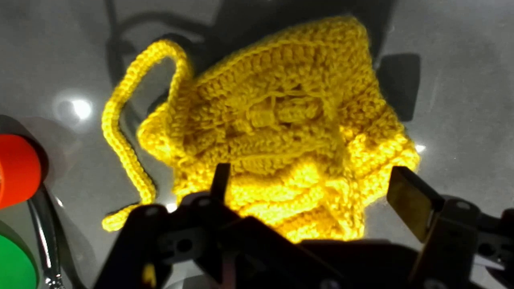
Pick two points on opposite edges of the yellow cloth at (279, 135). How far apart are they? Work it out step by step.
Physical span ~ 21.1 cm
Edges: (119, 157), (398, 120)
Apparent span = sqrt((398 - 119)**2 + (157 - 120)**2) = 281 px
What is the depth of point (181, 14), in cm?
20.9
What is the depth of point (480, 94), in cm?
20.3
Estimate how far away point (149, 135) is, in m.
0.210
